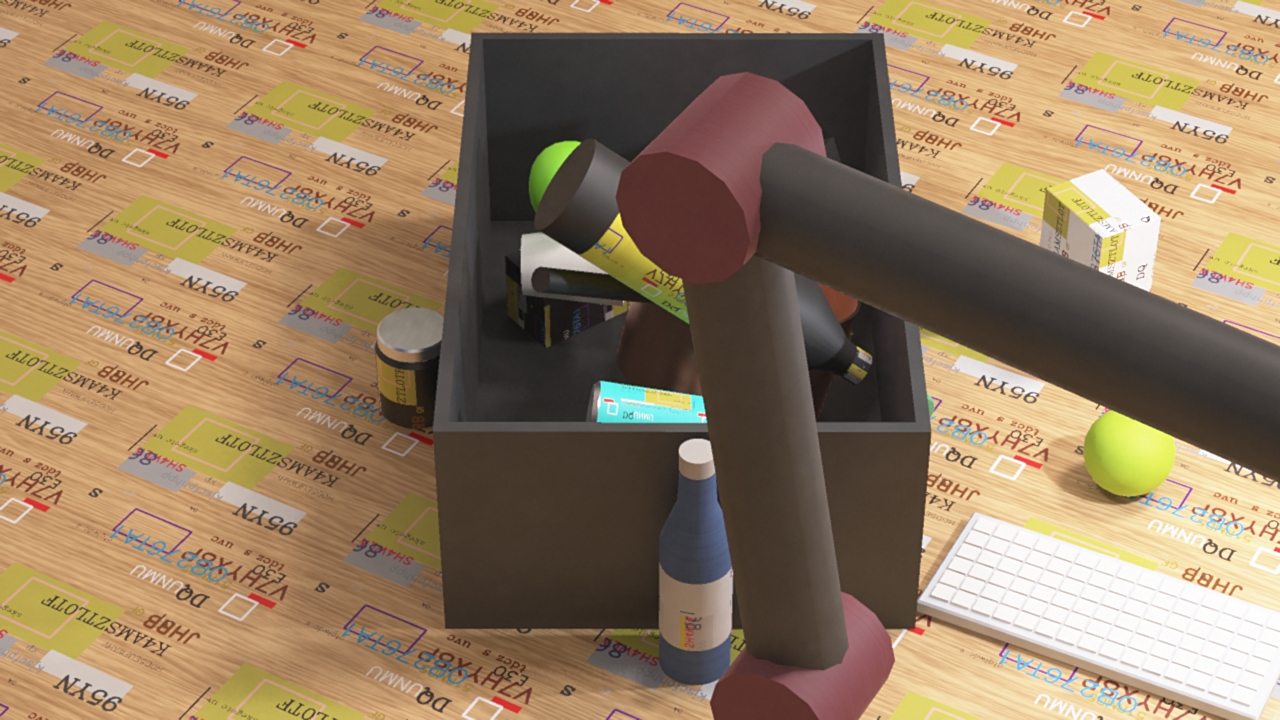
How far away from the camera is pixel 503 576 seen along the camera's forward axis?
2327 mm

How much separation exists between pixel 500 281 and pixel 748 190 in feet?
3.231

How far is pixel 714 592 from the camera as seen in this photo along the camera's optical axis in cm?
225.1

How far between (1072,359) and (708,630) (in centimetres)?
64.2

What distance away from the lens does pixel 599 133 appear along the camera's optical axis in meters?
2.755

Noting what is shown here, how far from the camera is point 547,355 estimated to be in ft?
8.699

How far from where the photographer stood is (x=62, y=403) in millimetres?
2601

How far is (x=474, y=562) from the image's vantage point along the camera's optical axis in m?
2.317

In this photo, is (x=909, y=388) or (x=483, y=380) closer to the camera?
(x=909, y=388)

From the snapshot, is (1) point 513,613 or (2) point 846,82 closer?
(1) point 513,613

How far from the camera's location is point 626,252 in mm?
2273

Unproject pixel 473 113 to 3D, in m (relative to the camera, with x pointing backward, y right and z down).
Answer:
(-2.586, -0.155, -0.229)

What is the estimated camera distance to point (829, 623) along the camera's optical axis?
2.016 m

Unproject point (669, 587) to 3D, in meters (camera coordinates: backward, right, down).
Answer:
(-2.255, 0.024, 0.185)

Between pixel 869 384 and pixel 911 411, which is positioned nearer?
pixel 911 411

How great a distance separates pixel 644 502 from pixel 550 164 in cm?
40.6

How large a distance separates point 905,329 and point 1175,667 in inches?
14.11
